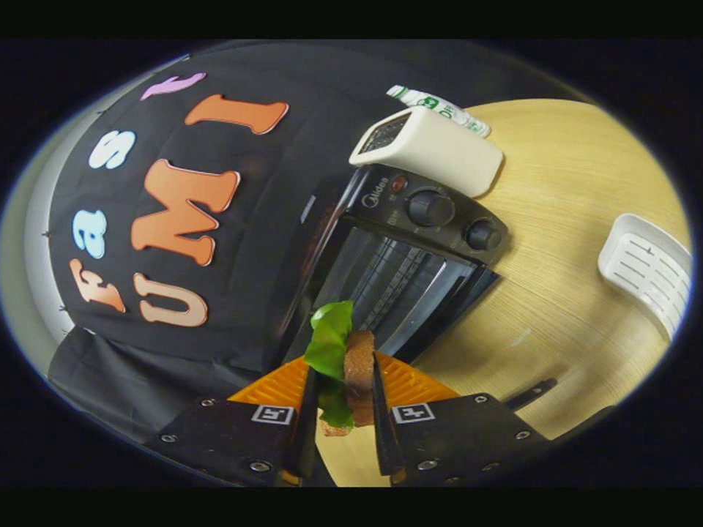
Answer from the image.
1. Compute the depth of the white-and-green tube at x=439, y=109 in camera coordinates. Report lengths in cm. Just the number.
23.9
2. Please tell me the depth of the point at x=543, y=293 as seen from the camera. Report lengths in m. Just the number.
0.169
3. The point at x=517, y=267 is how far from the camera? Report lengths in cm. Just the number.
21.0
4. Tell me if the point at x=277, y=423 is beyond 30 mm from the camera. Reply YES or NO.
YES
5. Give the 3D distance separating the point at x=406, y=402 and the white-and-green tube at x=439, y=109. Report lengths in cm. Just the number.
36.6
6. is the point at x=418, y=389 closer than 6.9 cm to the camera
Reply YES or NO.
NO
